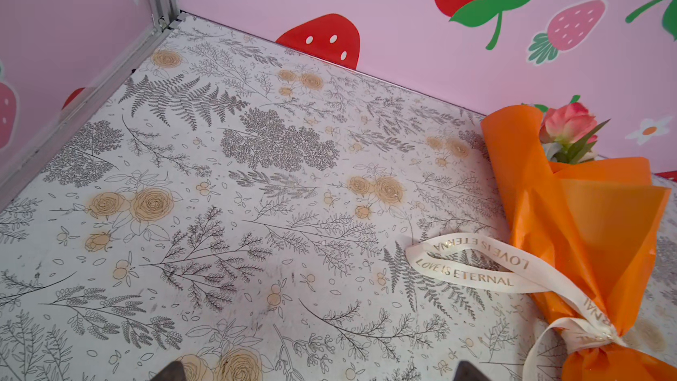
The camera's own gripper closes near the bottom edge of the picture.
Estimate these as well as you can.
- L/R of the orange wrapping paper @ (582, 212) w.r.t. gripper: right
- the cream ribbon @ (588, 332) lateral side relative to the gripper: right
- fingertip plane to the orange wrapping paper @ (582, 212): 20 centimeters
